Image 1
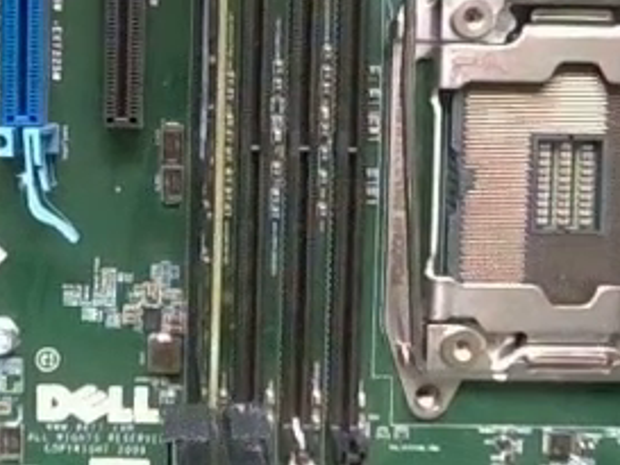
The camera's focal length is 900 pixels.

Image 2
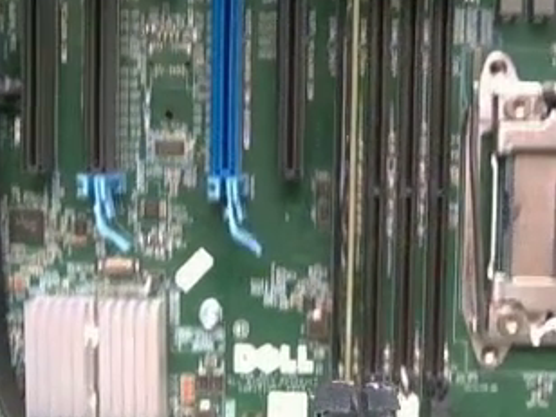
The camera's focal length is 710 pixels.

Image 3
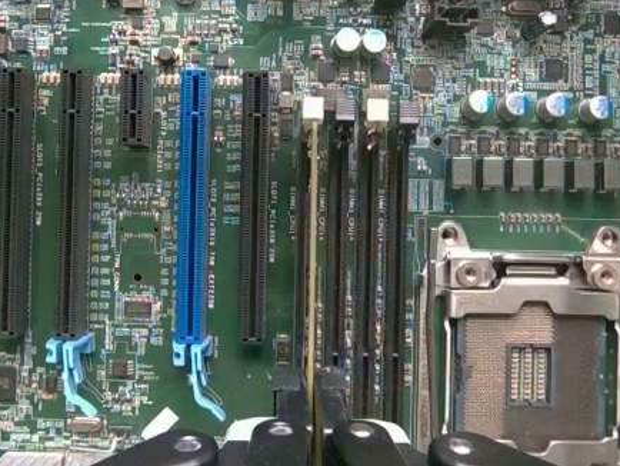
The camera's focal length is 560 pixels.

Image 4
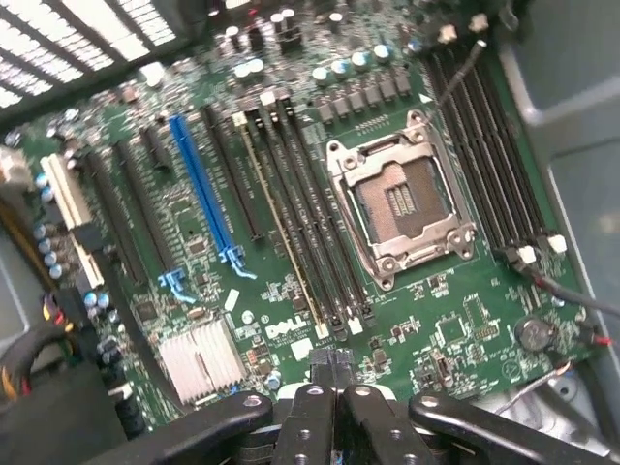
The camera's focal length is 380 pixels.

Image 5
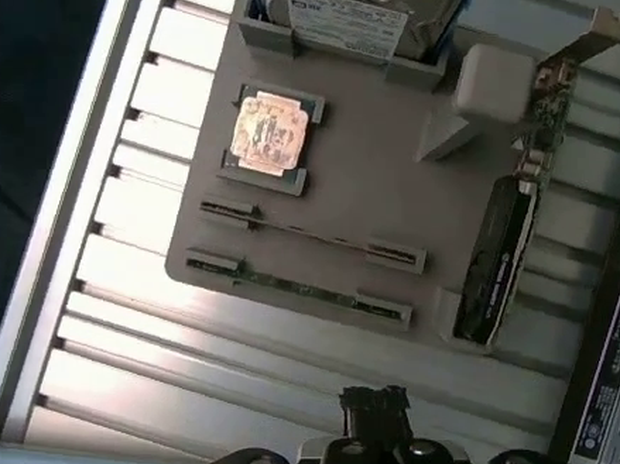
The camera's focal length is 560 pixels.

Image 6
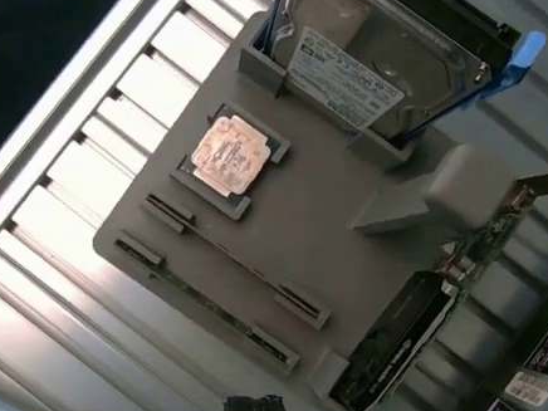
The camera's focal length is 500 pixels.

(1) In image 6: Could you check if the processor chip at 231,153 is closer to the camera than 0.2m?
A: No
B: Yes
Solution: A
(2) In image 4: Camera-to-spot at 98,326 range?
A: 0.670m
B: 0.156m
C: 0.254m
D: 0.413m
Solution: C
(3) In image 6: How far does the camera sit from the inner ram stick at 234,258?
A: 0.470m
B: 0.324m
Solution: B
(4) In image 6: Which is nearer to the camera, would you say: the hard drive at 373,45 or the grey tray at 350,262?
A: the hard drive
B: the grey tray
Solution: A
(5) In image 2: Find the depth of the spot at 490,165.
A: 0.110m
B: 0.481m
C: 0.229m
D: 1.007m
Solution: C
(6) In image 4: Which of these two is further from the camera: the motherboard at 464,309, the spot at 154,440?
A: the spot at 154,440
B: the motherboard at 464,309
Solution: B
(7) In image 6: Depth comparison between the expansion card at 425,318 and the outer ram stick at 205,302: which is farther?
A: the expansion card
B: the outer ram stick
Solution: B
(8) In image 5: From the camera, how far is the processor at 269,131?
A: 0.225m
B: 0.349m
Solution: B
